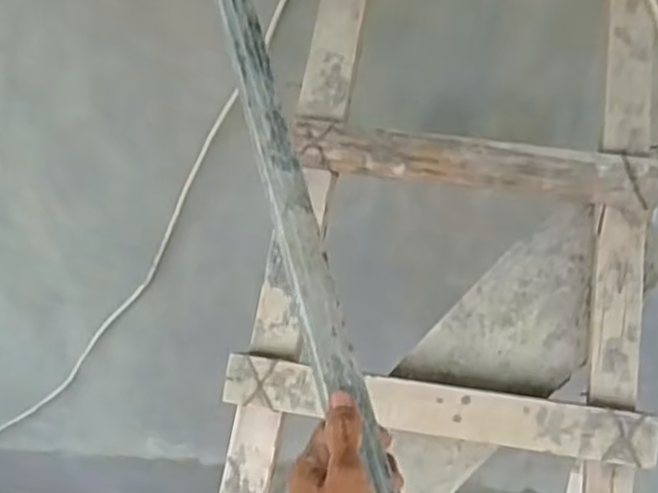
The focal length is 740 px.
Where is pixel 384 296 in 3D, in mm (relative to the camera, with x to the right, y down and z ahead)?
(102, 99, 1367)

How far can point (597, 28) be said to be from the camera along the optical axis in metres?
1.13

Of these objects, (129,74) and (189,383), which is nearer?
(129,74)

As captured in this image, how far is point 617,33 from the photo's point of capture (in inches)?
38.76

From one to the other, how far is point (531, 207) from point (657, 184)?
403mm

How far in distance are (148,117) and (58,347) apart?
24.95 inches

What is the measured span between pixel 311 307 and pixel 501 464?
1350 mm

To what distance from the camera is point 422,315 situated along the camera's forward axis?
1.38m

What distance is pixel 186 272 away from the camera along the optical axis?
147.3 centimetres

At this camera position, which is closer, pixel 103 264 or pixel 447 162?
pixel 447 162

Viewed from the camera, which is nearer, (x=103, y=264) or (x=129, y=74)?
(x=129, y=74)

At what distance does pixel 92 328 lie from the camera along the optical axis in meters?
1.59

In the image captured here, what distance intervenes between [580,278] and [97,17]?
0.87 meters

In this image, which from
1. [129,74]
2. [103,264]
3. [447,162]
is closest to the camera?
[447,162]

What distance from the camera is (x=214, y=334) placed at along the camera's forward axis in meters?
1.53

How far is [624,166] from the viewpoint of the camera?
36.61 inches

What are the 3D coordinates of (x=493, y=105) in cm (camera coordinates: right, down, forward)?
(26.1, -21.6, 121.3)

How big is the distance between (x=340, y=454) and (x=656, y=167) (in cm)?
66.5

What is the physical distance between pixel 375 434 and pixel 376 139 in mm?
565

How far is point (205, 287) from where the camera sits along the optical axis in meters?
1.48

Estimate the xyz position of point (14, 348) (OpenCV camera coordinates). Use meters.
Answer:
(-0.726, 0.242, 1.692)

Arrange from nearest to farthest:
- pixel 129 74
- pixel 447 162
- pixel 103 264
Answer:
pixel 447 162
pixel 129 74
pixel 103 264

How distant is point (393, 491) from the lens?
1.522ft
